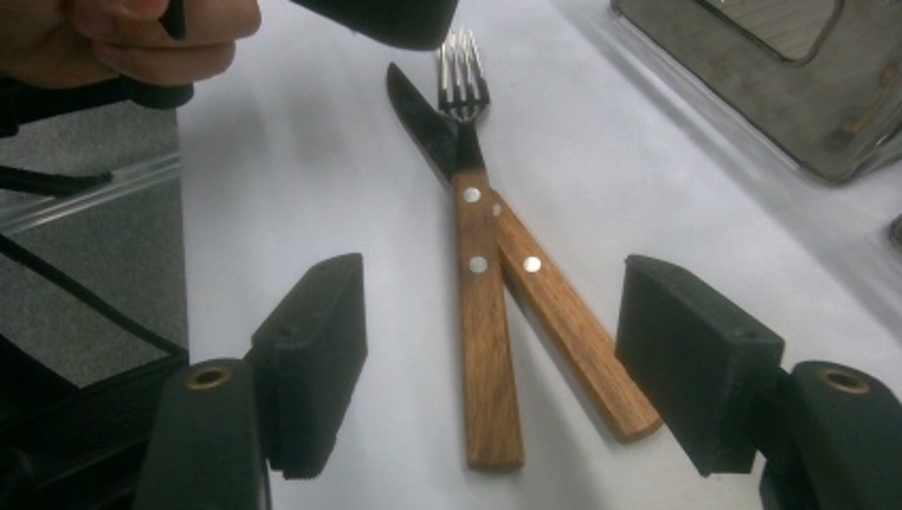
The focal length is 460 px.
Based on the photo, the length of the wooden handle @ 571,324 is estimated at 86 mm.
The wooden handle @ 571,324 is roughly 14 mm across.
